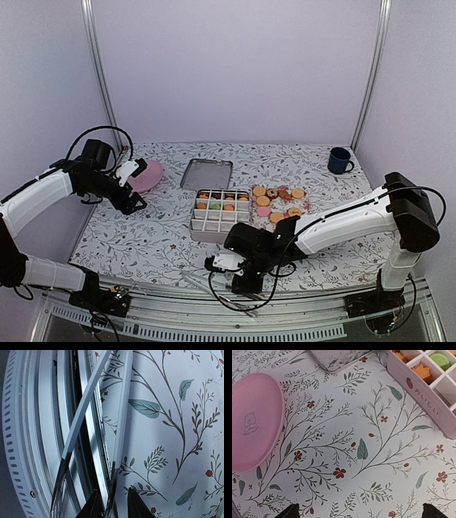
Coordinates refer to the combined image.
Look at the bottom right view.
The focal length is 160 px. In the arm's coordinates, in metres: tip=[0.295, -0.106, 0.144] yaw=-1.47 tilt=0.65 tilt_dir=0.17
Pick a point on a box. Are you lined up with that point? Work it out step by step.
Box: pixel (446, 394)
Where the gripper would land if lowered vertically: (366, 486)
Gap right in the image ≈ 0.135 m
Gap up in the image ≈ 0.143 m
Image right, in the arm's axes = (cos(yaw), sin(yaw)) = (cos(-1.47), sin(-1.47)) = (0.101, -0.995)
Image up, in the arm's axes = (-sin(yaw), cos(yaw)) = (0.995, 0.101)
Move = gap right * image right + gap up * image up = 0.135 * (0.101, -0.995) + 0.143 * (0.995, 0.101) = (0.156, -0.120) m
Goal = tip + move = (0.295, -0.106) + (0.156, -0.120) = (0.451, -0.226) m
Distance to move = sqrt(0.156^2 + (-0.120)^2) = 0.197 m
Lined up (within 0.02 m)? 0.197 >= 0.02, so no
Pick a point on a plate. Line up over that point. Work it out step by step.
Plate: pixel (248, 422)
Where the gripper would land if lowered vertically: (366, 486)
Gap right in the image ≈ -0.234 m
Gap up in the image ≈ 0.109 m
Image right, in the arm's axes = (cos(yaw), sin(yaw)) = (cos(-1.47), sin(-1.47)) = (0.101, -0.995)
Image up, in the arm's axes = (-sin(yaw), cos(yaw)) = (0.995, 0.101)
Move = gap right * image right + gap up * image up = -0.234 * (0.101, -0.995) + 0.109 * (0.995, 0.101) = (0.085, 0.244) m
Goal = tip + move = (0.295, -0.106) + (0.085, 0.244) = (0.380, 0.138) m
Distance to move = sqrt(0.085^2 + 0.244^2) = 0.258 m
Lined up already (within 0.02 m)? 0.258 >= 0.02, so no
